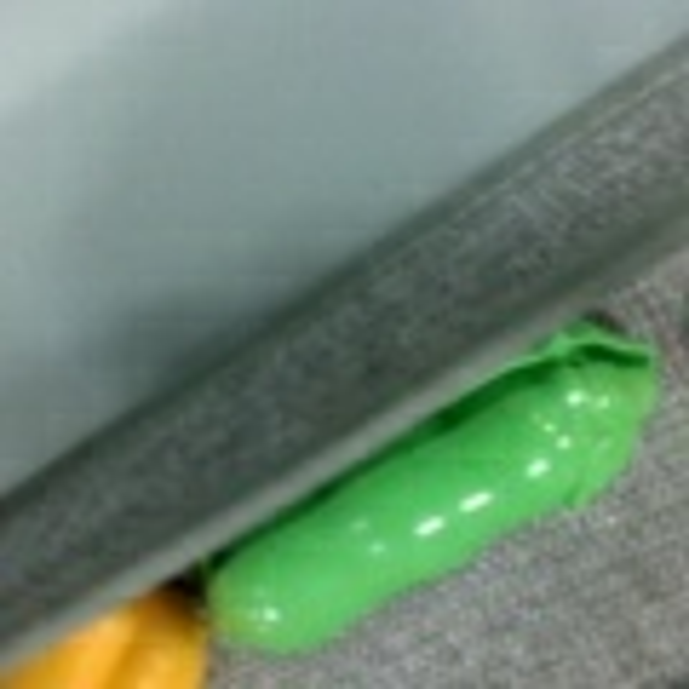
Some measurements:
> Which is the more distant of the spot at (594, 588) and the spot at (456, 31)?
spot at (456, 31)
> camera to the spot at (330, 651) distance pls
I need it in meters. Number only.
0.166
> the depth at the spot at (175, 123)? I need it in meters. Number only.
0.217
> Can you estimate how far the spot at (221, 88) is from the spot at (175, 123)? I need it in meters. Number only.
0.014
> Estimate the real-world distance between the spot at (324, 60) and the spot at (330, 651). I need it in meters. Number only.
0.137
